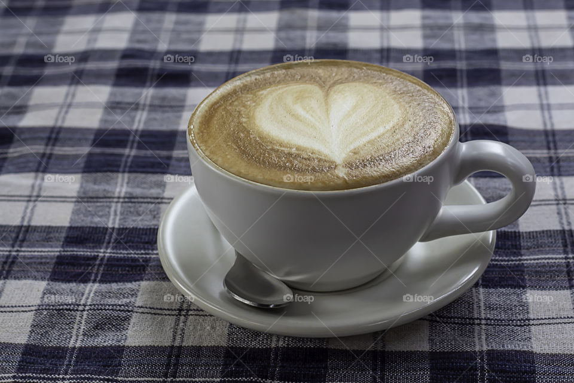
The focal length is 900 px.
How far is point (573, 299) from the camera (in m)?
0.392
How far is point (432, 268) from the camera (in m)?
0.391
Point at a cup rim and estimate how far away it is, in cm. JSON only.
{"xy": [323, 192], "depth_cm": 33.7}
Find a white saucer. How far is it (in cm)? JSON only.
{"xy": [327, 310], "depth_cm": 36.9}
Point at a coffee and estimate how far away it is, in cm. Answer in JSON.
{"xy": [321, 124], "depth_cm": 38.4}
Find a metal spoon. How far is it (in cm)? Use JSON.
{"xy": [255, 285], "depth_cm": 37.5}
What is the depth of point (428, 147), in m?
0.359
